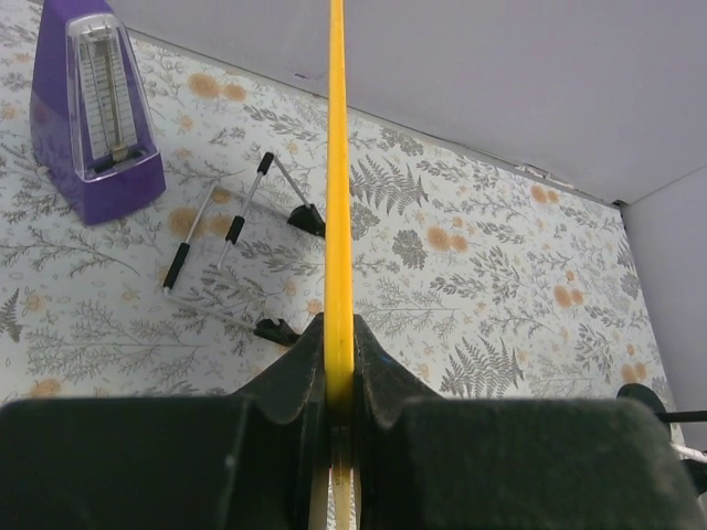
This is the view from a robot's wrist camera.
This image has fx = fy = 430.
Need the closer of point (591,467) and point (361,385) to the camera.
Point (591,467) is closer.
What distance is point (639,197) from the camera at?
Roughly 937 millimeters.
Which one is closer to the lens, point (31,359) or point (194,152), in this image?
Point (31,359), by the look of it.
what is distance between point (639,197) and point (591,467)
About 1113 millimeters apart.
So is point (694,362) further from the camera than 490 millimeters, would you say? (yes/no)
yes
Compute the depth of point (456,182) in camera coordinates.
About 716 millimeters.
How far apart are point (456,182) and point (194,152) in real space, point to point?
415 millimeters
